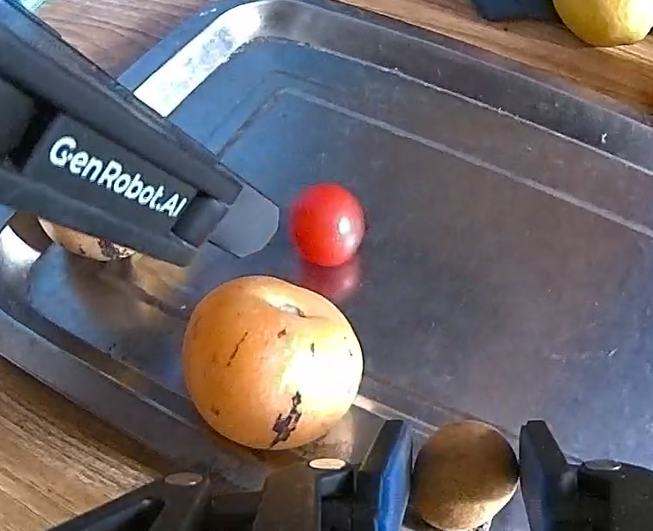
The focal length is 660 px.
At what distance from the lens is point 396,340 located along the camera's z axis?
0.665 ft

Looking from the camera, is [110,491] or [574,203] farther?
[574,203]

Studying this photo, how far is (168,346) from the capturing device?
0.200 metres

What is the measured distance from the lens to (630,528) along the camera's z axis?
73mm

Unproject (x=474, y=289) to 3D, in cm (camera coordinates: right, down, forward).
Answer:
(4.8, 0.8, 21.3)

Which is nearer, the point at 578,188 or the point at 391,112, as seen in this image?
the point at 578,188

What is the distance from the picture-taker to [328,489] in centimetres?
10.2

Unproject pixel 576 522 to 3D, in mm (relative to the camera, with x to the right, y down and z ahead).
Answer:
(38, 41, 94)

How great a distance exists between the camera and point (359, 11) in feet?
0.923

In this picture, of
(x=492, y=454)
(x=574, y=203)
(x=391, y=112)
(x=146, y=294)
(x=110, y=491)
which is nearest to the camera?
(x=492, y=454)

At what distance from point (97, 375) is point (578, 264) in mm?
162

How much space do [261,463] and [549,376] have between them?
93 millimetres

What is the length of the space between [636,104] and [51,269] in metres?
0.257

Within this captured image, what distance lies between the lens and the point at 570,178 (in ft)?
0.798

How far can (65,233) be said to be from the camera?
0.197 metres

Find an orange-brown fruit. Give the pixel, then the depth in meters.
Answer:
[270,361], 0.150 meters

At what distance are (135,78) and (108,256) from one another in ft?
0.283

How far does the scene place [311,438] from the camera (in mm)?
160

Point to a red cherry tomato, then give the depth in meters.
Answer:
(327, 224), 0.209 meters

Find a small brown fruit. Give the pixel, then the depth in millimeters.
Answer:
[464,474], 140 millimeters
